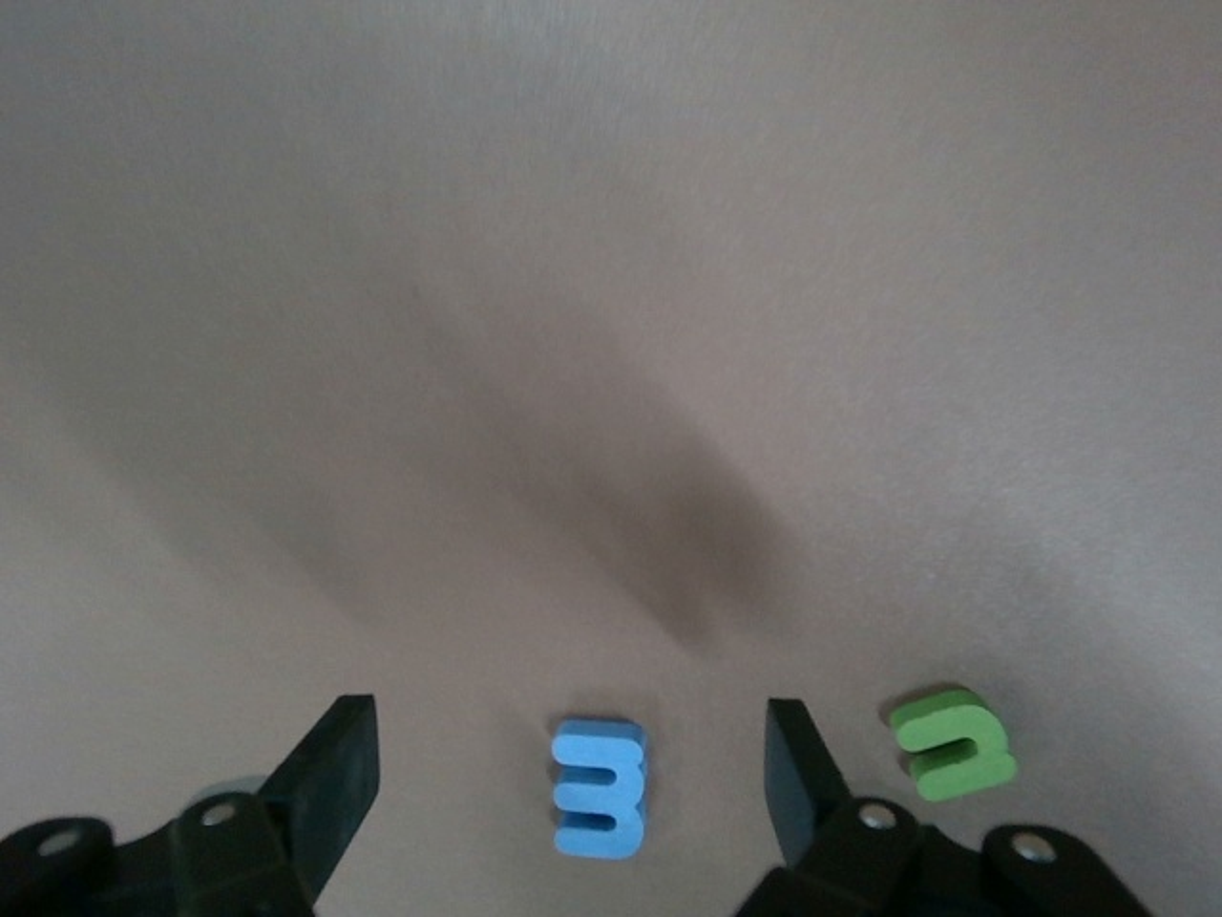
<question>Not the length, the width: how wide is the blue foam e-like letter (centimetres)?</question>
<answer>2.4</answer>
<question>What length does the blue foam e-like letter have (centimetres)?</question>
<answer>3.8</answer>
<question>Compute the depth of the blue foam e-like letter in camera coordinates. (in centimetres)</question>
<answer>19.1</answer>
